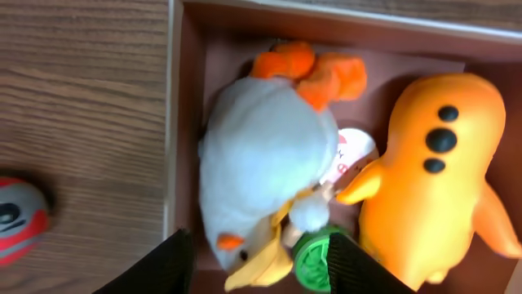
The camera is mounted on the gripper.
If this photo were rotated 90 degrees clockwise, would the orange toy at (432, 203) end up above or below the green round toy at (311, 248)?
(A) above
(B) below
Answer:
B
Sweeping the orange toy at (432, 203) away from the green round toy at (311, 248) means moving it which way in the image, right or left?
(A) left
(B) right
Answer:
B
